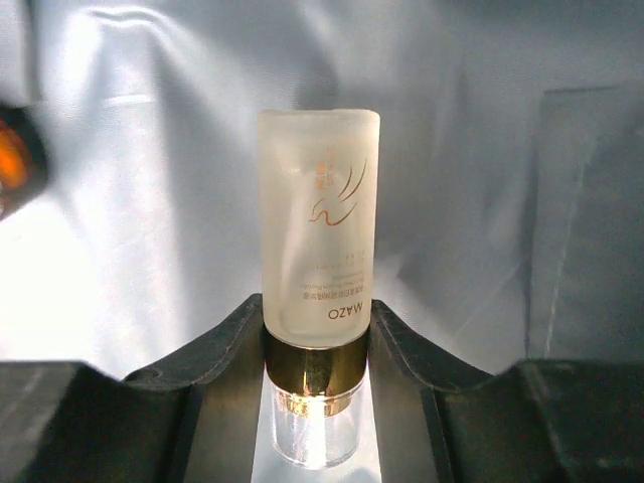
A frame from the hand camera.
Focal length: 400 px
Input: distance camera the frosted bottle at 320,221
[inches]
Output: Approx. 4.2 inches.
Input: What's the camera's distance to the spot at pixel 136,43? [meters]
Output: Approx. 0.125 meters.
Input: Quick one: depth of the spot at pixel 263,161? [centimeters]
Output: Approx. 10.8 centimeters.
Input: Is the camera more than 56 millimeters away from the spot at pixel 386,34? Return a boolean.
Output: True
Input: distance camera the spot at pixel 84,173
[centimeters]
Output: Approx. 14.8 centimeters.
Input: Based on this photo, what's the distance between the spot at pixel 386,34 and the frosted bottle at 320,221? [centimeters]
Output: Approx. 6.7 centimeters.
